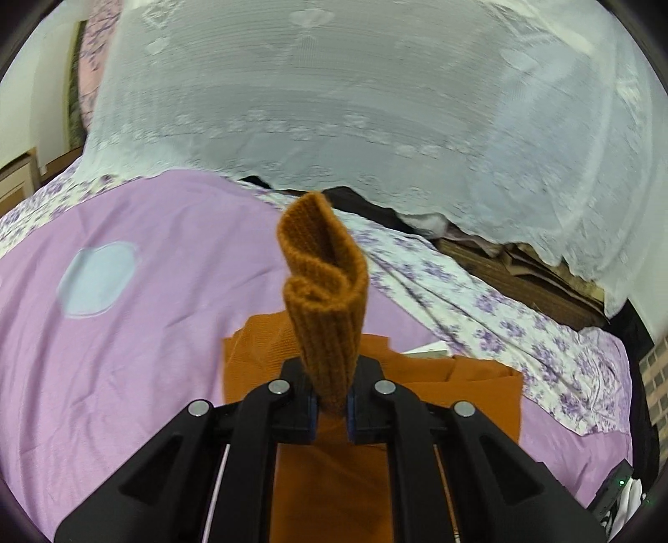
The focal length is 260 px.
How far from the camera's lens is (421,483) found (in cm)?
4.1

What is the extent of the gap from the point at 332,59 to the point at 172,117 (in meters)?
0.444

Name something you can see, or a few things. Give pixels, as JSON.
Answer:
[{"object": "orange sweater", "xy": [324, 293]}]

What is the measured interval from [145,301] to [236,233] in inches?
7.69

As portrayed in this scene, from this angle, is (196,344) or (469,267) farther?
(469,267)

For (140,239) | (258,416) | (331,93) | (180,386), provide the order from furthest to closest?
(331,93) → (140,239) → (180,386) → (258,416)

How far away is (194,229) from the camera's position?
0.396 meters

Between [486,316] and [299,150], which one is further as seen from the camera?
[299,150]

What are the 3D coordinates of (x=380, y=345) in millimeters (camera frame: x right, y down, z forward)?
(60, 85, 295)

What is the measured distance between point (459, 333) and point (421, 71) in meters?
0.500

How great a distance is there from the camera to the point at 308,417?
0.069 metres

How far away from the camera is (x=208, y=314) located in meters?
0.290

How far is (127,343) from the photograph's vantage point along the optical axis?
22.1cm

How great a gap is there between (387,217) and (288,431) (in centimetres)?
56.3

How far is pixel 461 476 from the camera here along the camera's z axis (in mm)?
46

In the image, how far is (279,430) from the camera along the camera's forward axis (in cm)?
6.4

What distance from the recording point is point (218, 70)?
0.426 meters

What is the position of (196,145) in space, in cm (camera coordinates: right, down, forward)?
(-35.7, -34.1, 55.3)
